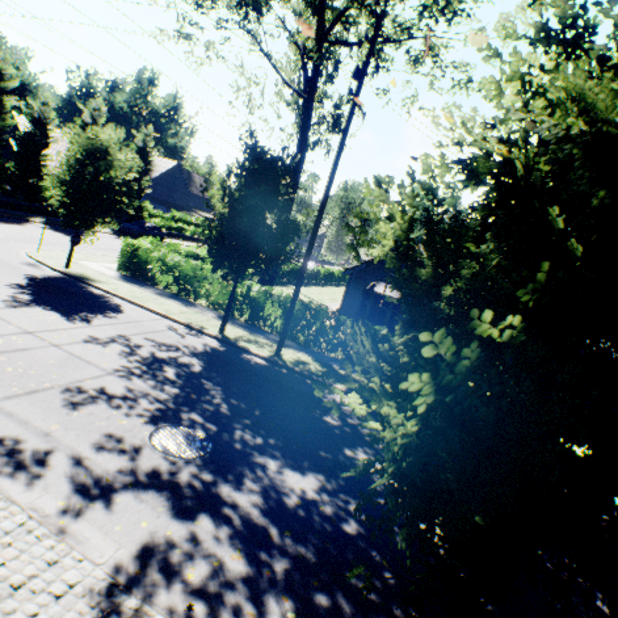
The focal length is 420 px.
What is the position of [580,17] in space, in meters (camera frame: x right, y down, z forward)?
(1.63, -1.74, 2.37)

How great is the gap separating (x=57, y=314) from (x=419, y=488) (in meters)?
12.4

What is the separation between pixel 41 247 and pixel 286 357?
15.0 m

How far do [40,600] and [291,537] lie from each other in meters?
3.19

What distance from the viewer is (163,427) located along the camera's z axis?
27.0 ft

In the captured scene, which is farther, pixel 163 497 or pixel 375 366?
pixel 163 497

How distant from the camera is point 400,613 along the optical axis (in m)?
5.80

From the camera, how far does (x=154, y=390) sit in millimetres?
9592

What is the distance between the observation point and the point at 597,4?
195cm

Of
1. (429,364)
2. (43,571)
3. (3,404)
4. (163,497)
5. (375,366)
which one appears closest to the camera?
(375,366)

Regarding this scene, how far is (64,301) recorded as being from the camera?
45.3 feet

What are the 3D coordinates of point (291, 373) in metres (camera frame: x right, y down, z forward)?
(-0.55, 2.02, 13.91)

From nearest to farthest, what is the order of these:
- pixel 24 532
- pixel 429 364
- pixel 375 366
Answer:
pixel 375 366 < pixel 429 364 < pixel 24 532

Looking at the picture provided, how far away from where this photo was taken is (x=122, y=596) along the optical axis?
475 cm

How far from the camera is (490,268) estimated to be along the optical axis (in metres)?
3.01

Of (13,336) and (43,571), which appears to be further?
(13,336)

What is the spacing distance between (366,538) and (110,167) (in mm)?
15476

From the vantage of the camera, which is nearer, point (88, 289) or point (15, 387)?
point (15, 387)

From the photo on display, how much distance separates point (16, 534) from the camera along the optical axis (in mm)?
5014

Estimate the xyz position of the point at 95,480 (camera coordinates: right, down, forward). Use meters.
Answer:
(-3.06, 2.43, 6.26)

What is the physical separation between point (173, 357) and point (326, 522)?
668cm

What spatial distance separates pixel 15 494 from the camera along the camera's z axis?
5.56 m

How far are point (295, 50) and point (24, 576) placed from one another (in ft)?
83.6
